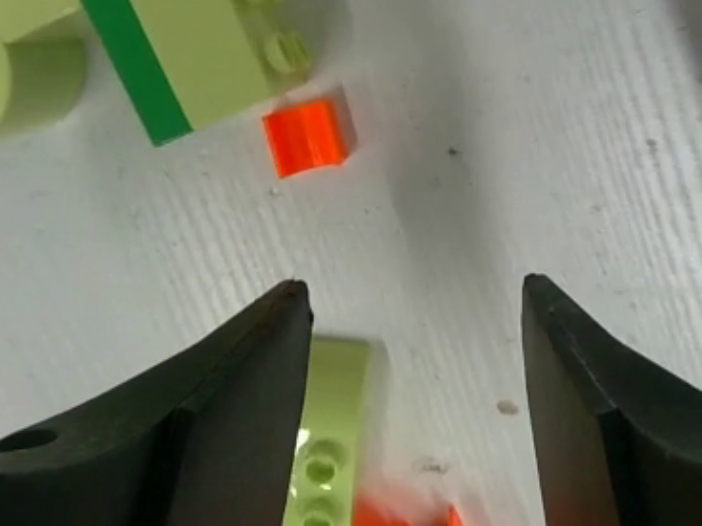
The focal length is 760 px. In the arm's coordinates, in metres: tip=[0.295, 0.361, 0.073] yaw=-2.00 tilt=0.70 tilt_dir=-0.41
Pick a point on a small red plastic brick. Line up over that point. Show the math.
Small red plastic brick: pixel (305, 132)
Where the gripper would land: (425, 241)
Offset right in the image ≈ -0.028 m
Offset up in the image ≈ 0.028 m
Image right, in the arm's axes = (cos(yaw), sin(yaw)) = (cos(-2.00), sin(-2.00)) = (-0.416, -0.909)
Image up, in the arm's axes = (-sin(yaw), cos(yaw)) = (0.909, -0.416)
Move = offset right × image right + offset up × image up = -0.028 × (-0.416, -0.909) + 0.028 × (0.909, -0.416) = (0.037, 0.014) m
Target = tip + move = (0.295, 0.361) + (0.037, 0.014) = (0.332, 0.375) m
Distance to move = √(0.037² + 0.014²) = 0.040 m
Lined up before moving (within 0.02 m)? 0.040 ≥ 0.02, so no
